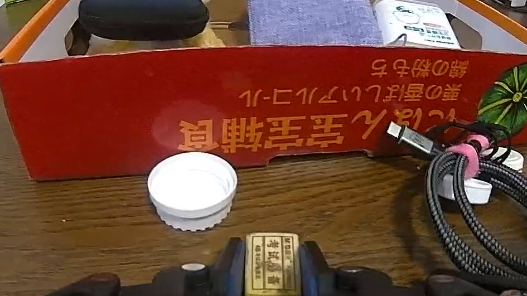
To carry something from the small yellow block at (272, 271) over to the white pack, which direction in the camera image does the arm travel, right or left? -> Right.
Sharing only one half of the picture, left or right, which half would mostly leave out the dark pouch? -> Right.
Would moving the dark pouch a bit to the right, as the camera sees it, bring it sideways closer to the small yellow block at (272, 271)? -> Yes.
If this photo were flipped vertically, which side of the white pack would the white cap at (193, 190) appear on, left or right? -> Left.
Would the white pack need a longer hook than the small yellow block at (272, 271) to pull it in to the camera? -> Yes.
